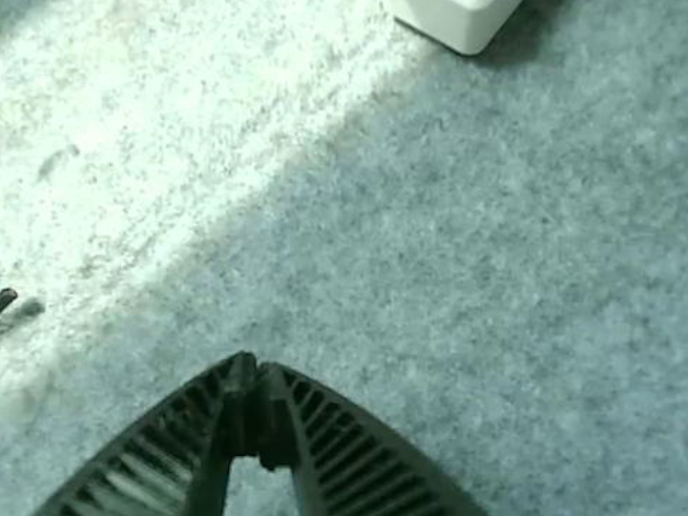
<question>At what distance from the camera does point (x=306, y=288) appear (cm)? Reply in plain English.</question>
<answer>The camera is 15.5 centimetres from point (x=306, y=288).</answer>
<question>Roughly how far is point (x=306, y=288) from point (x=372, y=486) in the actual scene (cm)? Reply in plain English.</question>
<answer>Around 7.0 centimetres, point to point.</answer>
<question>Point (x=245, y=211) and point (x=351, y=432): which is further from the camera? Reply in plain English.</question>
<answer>Point (x=245, y=211) is further away.</answer>
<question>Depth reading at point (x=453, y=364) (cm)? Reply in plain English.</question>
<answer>14.6 centimetres.</answer>
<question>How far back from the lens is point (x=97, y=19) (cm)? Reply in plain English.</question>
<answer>It's 18.1 centimetres away.</answer>
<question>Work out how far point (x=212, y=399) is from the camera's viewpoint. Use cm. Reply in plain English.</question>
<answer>11.0 centimetres or so.</answer>
